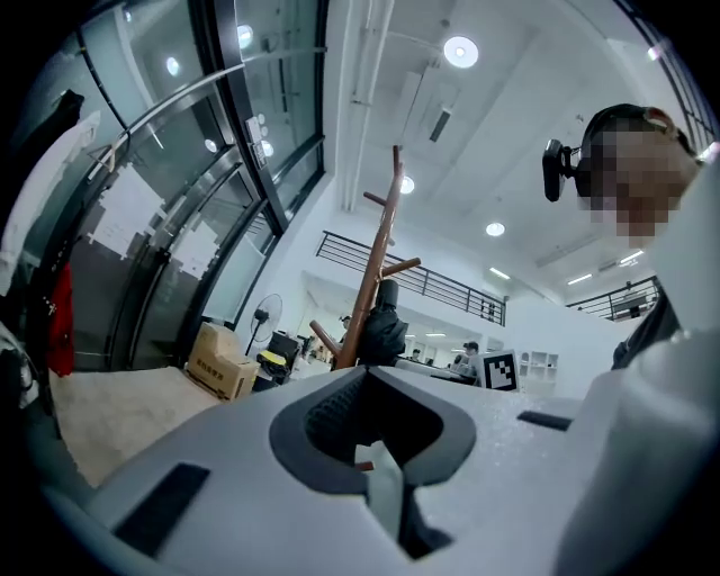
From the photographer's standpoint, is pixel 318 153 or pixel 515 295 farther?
pixel 515 295

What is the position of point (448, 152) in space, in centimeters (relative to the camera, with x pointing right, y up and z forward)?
(197.4, 306.2, 303.5)

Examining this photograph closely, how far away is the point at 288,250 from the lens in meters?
2.865

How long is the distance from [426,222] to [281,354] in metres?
5.379

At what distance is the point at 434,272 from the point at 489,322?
2246 millimetres

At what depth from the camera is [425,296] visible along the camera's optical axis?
13.764 ft

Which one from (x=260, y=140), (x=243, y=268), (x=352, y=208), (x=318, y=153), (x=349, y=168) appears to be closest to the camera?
(x=260, y=140)

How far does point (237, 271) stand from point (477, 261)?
6.527 m

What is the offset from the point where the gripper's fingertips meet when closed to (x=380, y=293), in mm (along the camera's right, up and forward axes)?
(27, 41, 200)

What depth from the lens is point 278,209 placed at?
2432 mm

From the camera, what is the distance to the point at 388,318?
279mm

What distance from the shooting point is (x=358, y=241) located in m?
4.591

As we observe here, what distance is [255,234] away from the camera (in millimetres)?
2410

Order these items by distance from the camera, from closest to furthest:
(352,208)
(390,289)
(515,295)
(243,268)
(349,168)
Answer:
1. (390,289)
2. (243,268)
3. (349,168)
4. (352,208)
5. (515,295)

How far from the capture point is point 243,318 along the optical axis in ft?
7.926

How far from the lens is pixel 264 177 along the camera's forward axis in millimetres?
1777

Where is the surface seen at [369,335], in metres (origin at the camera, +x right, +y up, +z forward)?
(0.013, -0.084, 0.278)

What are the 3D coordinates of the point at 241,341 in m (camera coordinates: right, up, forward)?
(-1.927, -0.887, 2.315)

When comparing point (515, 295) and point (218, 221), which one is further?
point (515, 295)

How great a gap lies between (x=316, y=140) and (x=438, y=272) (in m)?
4.433

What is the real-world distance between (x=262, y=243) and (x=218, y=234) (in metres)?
1.167

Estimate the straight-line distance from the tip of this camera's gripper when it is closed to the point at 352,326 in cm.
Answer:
18.8

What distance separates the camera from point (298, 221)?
10.045 ft

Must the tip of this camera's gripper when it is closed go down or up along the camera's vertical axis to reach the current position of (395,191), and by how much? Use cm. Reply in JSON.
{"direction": "up", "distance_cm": 31.3}

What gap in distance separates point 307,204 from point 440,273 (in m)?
3.922

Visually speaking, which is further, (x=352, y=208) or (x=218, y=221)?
(x=352, y=208)

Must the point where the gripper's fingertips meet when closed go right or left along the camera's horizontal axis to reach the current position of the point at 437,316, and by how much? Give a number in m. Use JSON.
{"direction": "right", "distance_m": 1.910}
